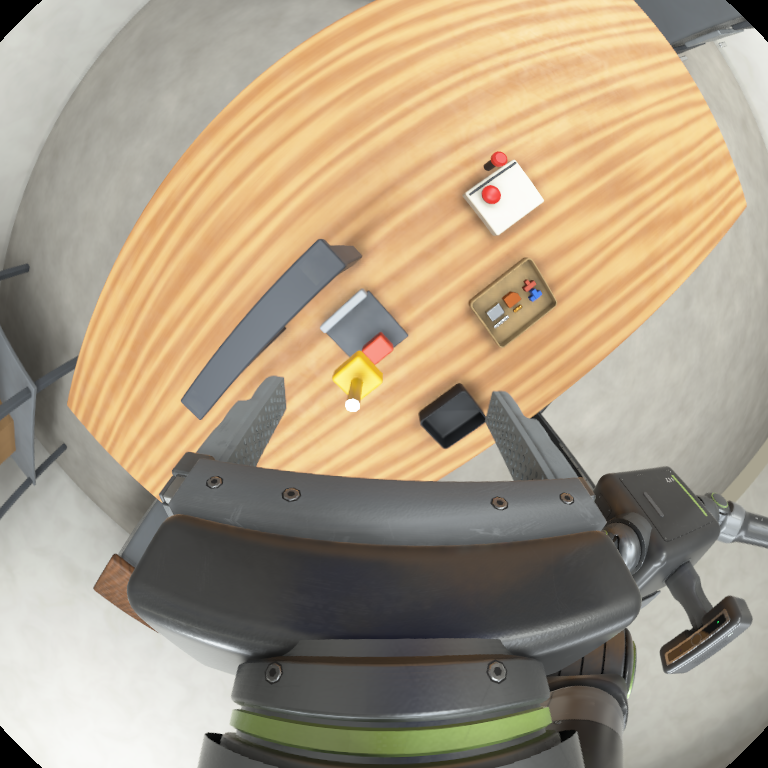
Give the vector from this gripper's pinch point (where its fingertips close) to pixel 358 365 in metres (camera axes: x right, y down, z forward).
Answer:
(-0.034, -0.032, 0.224)

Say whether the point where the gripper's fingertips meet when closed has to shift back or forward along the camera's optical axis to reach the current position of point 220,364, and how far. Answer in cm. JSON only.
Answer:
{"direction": "forward", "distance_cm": 13.1}

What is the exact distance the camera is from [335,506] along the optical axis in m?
0.066

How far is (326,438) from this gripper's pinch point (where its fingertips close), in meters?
0.586

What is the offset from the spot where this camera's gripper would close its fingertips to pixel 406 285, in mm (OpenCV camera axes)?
(41, -196, 406)

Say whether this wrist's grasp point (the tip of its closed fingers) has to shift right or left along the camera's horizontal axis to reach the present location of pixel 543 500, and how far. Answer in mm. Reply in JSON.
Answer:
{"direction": "right", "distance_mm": 39}

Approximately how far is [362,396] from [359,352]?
5.8 cm

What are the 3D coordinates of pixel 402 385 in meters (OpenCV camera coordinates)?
(0.039, 0.003, 0.660)

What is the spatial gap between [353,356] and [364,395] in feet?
0.175

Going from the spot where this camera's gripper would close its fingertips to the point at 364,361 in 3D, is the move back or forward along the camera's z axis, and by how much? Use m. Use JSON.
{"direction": "forward", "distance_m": 0.226}

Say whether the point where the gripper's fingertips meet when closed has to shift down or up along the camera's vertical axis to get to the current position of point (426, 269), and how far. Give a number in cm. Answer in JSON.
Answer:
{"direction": "up", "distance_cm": 22.5}

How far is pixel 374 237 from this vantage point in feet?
1.740

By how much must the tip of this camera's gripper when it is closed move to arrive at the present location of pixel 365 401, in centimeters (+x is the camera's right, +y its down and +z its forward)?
(-4.3, 3.0, 51.3)

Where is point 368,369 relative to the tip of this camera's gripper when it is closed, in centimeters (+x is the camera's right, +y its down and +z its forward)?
(-2.2, -2.7, 22.7)

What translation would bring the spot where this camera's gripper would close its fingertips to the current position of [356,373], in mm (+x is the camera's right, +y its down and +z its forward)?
(-37, -22, 229)

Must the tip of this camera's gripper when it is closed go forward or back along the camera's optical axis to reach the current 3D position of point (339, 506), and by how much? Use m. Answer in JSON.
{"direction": "back", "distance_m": 0.098}

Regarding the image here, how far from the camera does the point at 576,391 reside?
164.5 cm

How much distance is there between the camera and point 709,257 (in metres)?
1.195

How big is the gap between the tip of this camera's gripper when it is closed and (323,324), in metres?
0.438

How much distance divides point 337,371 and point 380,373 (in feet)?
0.187
